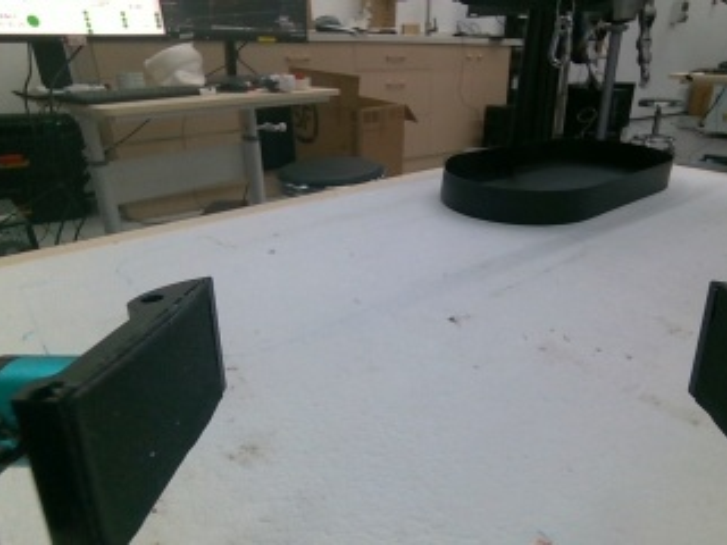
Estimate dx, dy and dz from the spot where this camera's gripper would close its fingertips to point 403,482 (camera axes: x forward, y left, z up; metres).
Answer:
(0.051, 0.007, -0.063)

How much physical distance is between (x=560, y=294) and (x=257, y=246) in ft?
0.69

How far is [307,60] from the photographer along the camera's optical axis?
8.362ft

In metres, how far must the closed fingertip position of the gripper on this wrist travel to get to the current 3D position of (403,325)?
0.15

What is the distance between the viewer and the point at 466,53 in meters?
3.18

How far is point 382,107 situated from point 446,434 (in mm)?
2135

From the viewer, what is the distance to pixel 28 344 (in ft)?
0.82

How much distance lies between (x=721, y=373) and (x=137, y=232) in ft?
1.31

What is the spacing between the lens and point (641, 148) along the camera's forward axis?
21.72 inches

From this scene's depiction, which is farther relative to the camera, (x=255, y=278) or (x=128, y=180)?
(x=128, y=180)

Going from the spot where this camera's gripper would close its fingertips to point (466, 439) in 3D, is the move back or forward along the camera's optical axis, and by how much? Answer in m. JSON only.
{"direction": "forward", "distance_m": 0.067}

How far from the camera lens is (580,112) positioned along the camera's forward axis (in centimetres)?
383.2

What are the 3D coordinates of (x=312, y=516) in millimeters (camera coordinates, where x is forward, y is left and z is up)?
(152, 15, -75)

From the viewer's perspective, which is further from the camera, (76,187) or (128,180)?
(76,187)

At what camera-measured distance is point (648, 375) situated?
207mm

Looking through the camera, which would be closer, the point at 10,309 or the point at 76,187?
the point at 10,309

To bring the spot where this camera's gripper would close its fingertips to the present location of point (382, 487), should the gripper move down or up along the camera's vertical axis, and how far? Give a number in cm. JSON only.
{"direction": "down", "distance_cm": 6.4}

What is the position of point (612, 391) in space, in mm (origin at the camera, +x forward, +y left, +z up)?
(199, -105, -50)

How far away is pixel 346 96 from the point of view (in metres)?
2.12

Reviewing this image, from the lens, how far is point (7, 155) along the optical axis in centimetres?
207.9

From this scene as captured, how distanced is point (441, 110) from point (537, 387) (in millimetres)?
3216

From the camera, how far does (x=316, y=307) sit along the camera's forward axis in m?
0.28

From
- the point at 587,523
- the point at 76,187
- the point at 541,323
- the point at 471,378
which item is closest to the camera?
the point at 587,523

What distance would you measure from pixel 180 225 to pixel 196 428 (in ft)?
1.15

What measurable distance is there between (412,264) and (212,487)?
19.8 cm

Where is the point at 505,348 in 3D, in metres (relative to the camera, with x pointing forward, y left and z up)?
(0.231, -0.068, -0.036)

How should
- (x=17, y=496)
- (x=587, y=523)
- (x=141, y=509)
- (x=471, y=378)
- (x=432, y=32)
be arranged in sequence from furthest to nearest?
(x=432, y=32) > (x=471, y=378) > (x=17, y=496) > (x=587, y=523) > (x=141, y=509)
